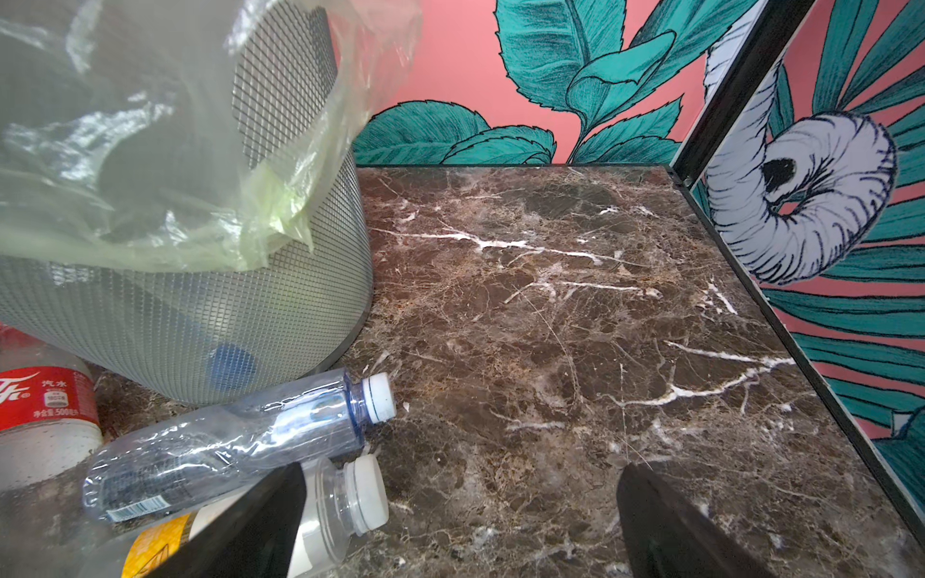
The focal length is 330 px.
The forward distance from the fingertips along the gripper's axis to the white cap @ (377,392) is 117 millimeters.
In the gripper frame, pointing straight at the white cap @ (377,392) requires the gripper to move down.
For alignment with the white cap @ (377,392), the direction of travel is left.
